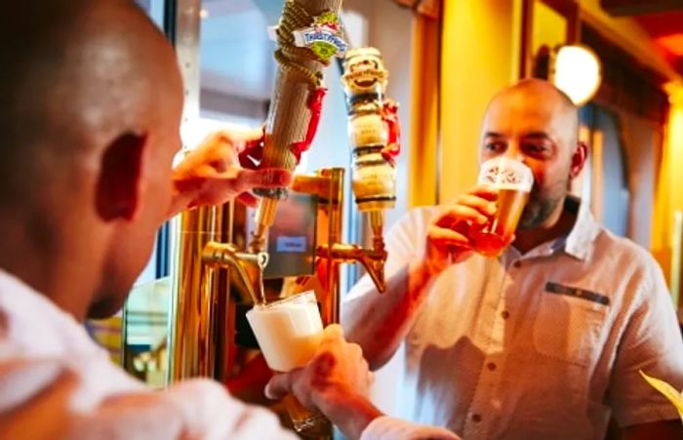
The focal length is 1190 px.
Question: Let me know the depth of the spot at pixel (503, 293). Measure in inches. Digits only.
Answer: 73.7

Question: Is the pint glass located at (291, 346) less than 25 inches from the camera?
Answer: No

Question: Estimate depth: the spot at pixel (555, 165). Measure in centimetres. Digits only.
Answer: 182.1

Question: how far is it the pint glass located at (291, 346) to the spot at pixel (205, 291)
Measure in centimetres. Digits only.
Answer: 11.2

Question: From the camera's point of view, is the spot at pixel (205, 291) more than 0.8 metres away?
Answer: Yes

